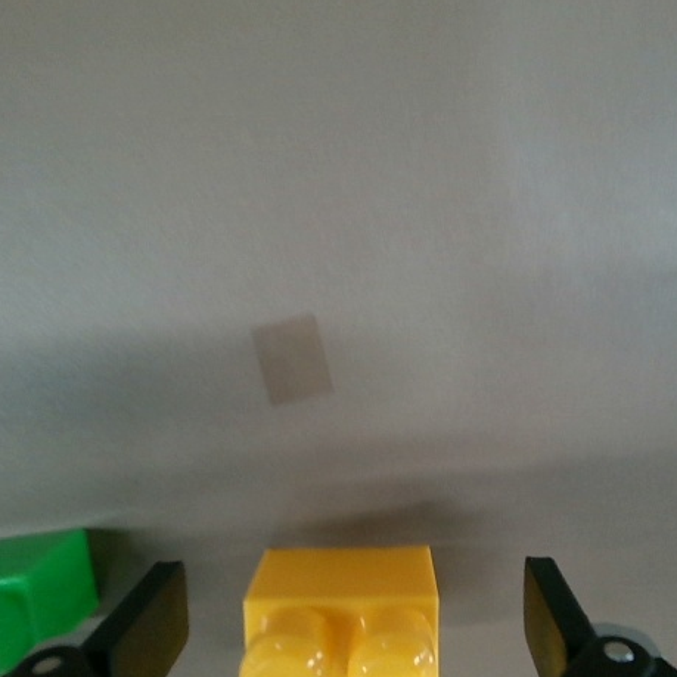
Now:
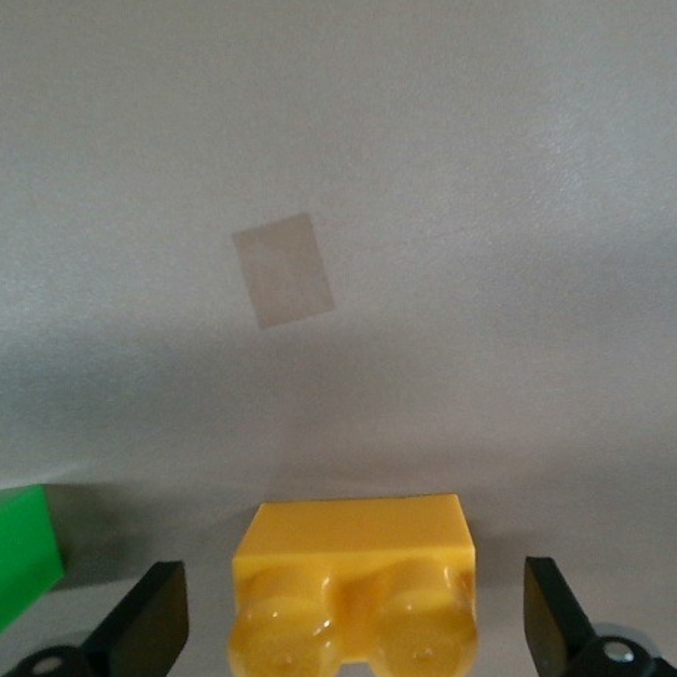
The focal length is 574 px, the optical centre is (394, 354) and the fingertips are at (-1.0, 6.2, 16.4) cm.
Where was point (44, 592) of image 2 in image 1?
[84, 619]
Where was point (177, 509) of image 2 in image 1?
[196, 549]
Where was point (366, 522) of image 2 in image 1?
[352, 571]
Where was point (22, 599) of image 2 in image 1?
[68, 627]
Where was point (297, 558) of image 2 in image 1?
[294, 601]
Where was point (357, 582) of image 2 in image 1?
[343, 620]
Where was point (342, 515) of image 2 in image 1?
[333, 563]
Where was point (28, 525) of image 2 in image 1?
[73, 566]
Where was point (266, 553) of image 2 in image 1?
[270, 597]
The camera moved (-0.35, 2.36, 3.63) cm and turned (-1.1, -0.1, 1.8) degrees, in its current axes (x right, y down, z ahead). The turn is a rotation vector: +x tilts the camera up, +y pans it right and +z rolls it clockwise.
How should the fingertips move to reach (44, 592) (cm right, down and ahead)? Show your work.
In image 1: (84, 619)
Lens distortion: small
Without the rotation = (84, 619) rotated by (1.1, 0.1, -1.8) degrees = (96, 615)
Parallax in x = 96 - 44 = 52 px
Pixels from centre = 96 - 394 = -298 px
Depth = (focal length * move right - pixels from centre * move ahead) / parallax = (574 * (-0.35) - (-298) * 3.63) / 52 = (-200.9 - (-1081.74)) / 52 = 880.84 / 52 = 16.9 cm
Right of the camera = (x - centre x) * depth / focal length = (44 - 394) * 16.9 / 574 = -10.3 cm
Down from the camera = (y - centre y) * depth / focal length = (592 - 354) * 16.9 / 574 = 7.0 cm
From the fingertips = (right, down, depth) - fingertips = (-10.3, 7.0, 16.9) - (-1.0, 6.2, 16.4) = (-9.3, 0.8, 0.5) cm
Would closing now pinch that exact spot? no
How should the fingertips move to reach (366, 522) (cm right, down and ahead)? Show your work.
In image 1: (352, 571)
Lens distortion: small
Without the rotation = (352, 571) rotated by (1.1, 0.1, -1.8) degrees = (360, 560)
Parallax in y = 560 - 522 = 38 px
Pixels from centre = 560 - 354 = 206 px
Depth = (focal length * move down - pixels from centre * move ahead) / parallax = (574 * 2.36 - 206 * 3.63) / 38 = (1354.64 - 747.78) / 38 = 606.86 / 38 = 16.0 cm
Right of the camera = (x - centre x) * depth / focal length = (366 - 394) * 16.0 / 574 = -0.8 cm
Down from the camera = (y - centre y) * depth / focal length = (522 - 354) * 16.0 / 574 = 4.7 cm
From the fingertips = (right, down, depth) - fingertips = (-0.8, 4.7, 16.0) - (-1.0, 6.2, 16.4) = (0.2, -1.5, -0.4) cm
Would closing now pinch that exact spot? maybe
